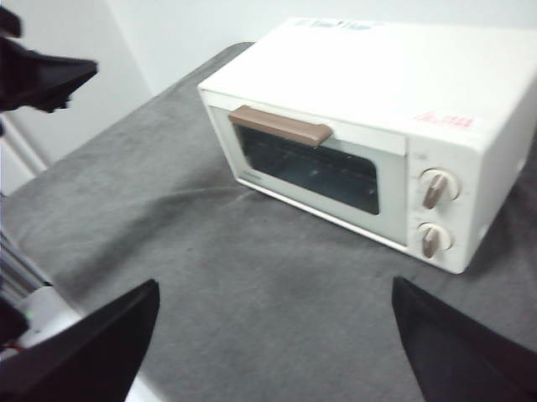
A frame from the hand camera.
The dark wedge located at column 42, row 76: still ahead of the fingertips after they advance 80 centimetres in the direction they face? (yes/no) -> no
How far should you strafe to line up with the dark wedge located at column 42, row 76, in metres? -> left 0.244
